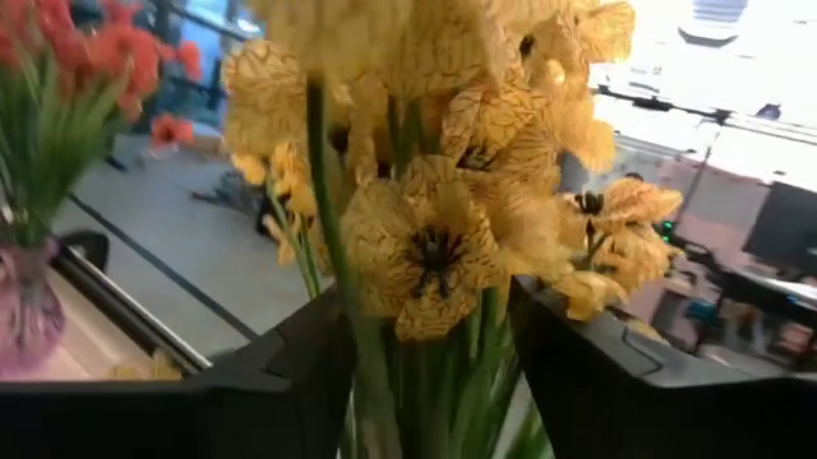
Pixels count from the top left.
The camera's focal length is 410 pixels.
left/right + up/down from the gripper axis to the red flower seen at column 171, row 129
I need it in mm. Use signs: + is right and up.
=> (-183, 16)
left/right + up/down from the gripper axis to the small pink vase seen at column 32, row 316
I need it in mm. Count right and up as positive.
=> (-317, -133)
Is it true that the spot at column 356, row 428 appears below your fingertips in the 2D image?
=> yes
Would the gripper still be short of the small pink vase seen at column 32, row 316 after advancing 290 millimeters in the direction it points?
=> no
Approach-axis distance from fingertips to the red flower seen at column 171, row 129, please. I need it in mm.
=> 208
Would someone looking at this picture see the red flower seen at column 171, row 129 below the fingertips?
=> no
